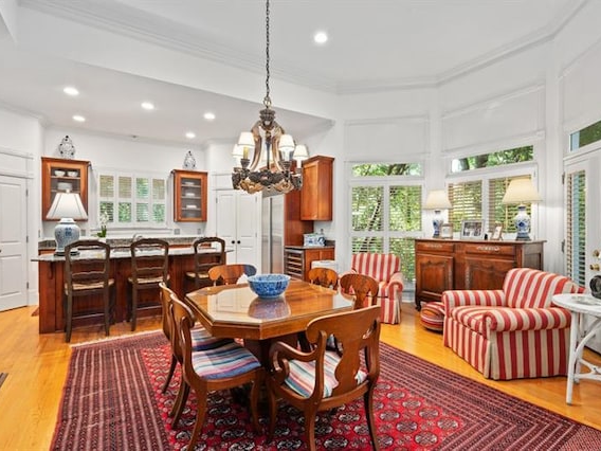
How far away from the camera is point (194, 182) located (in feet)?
24.5

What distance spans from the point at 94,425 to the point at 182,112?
4546mm

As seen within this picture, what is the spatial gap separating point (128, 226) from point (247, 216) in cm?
239

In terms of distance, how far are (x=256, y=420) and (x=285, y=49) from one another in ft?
14.2

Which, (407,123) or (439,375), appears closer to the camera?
(439,375)

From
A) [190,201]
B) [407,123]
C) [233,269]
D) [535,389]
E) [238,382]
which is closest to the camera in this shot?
[238,382]

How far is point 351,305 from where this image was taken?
2.36 meters

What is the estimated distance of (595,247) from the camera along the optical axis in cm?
323

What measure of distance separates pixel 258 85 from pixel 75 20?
7.17ft

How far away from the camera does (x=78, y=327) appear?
13.9 ft

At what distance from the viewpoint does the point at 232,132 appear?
6.72 metres

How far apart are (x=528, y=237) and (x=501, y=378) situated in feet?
6.11

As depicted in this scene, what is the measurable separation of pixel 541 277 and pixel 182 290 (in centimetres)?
433

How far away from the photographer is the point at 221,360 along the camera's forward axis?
2.12 m

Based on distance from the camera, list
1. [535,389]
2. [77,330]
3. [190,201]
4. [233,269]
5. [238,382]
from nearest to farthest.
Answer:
[238,382] < [535,389] < [233,269] < [77,330] < [190,201]

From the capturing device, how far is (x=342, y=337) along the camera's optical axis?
5.47 feet

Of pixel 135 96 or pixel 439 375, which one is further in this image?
pixel 135 96

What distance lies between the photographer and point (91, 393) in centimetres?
259

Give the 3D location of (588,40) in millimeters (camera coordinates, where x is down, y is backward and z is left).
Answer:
(-1833, -3331, -2862)

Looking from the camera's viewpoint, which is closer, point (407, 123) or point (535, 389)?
point (535, 389)

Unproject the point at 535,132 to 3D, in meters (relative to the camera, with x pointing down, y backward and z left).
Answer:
(-1.14, -4.14, -2.90)

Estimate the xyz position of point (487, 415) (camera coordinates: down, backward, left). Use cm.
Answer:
(126, -225, -124)

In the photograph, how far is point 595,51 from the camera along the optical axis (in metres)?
3.24
